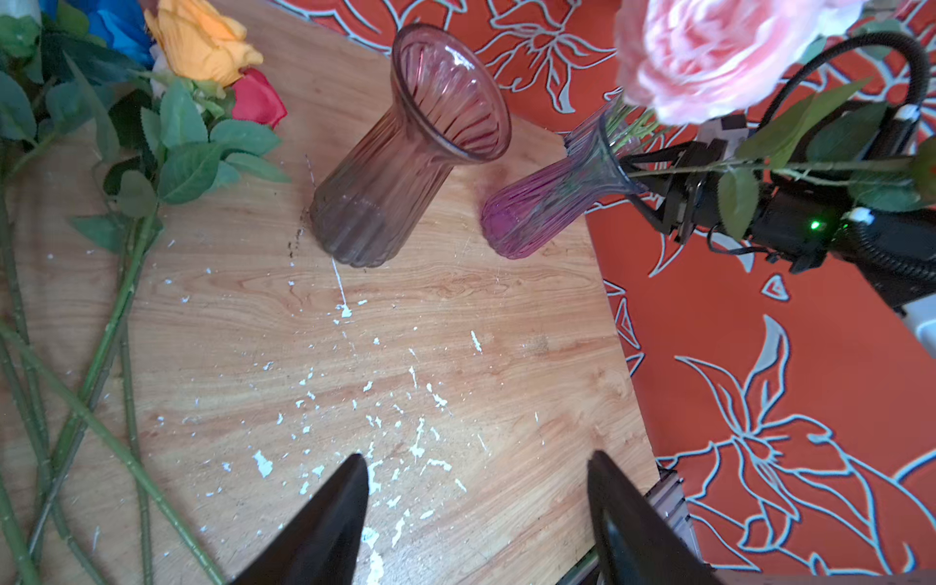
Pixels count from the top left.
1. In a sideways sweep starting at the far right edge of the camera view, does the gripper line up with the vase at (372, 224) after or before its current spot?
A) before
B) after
B)
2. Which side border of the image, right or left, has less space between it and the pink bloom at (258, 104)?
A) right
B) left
B)
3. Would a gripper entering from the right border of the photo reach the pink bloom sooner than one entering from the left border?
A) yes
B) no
B)
